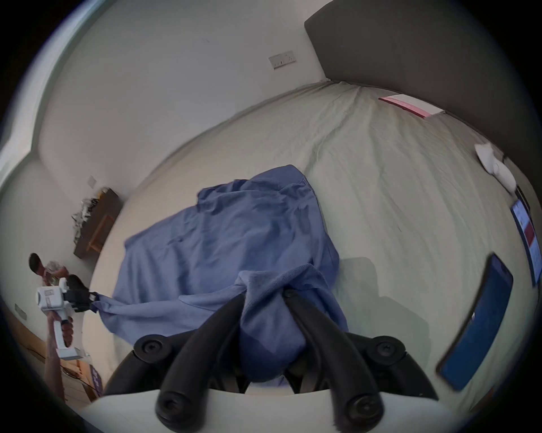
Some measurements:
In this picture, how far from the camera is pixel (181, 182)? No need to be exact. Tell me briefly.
Close to 56 centimeters.
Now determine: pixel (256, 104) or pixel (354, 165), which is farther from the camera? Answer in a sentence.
It's pixel (256, 104).
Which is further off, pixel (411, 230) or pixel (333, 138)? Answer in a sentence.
I'd go with pixel (333, 138).
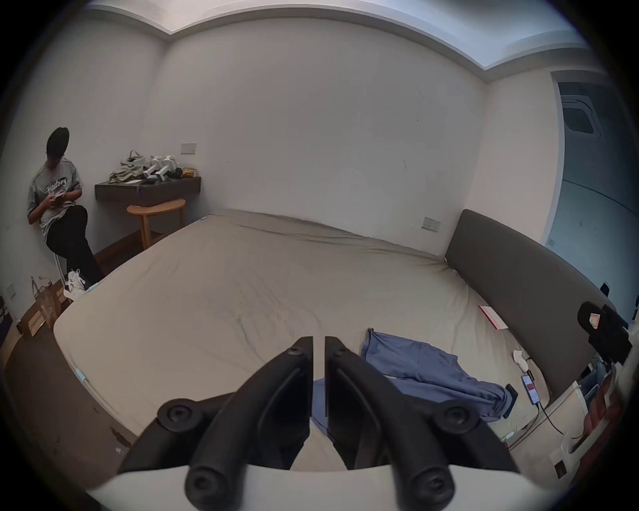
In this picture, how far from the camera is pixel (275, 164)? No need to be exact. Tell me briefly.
Close to 128 centimeters.
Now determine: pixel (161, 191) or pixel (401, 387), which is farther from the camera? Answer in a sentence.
It's pixel (161, 191).
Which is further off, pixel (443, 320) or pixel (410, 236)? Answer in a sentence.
I'd go with pixel (410, 236).
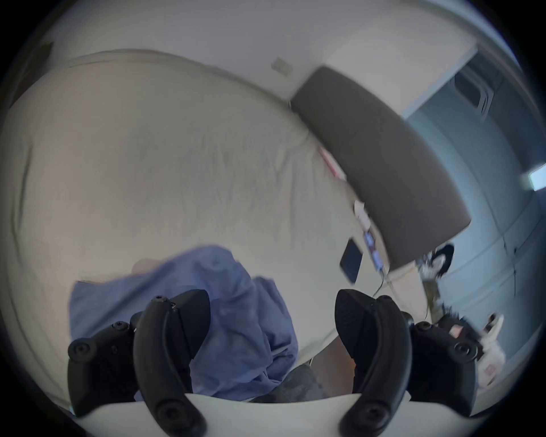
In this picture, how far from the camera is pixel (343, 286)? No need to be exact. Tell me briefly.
Close to 36 centimeters.
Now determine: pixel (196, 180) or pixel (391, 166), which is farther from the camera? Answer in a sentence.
It's pixel (391, 166).
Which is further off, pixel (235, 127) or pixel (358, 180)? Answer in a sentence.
I'd go with pixel (358, 180).
